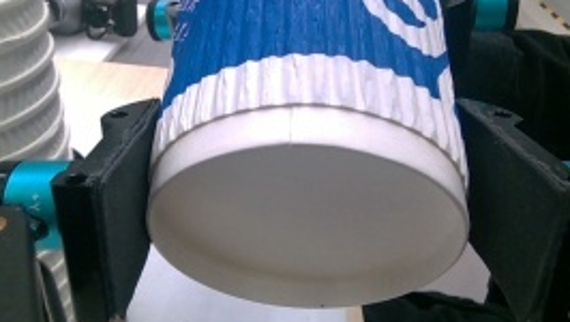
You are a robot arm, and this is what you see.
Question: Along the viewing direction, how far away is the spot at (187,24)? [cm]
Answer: 10.4 cm

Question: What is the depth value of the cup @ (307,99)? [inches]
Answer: 3.1 in

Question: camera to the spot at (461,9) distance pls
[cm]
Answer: 16.3 cm

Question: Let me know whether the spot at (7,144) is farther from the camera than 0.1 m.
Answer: yes

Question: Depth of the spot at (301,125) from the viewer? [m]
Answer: 0.076 m

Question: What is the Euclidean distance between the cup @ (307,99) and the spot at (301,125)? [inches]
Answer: 0.2 in

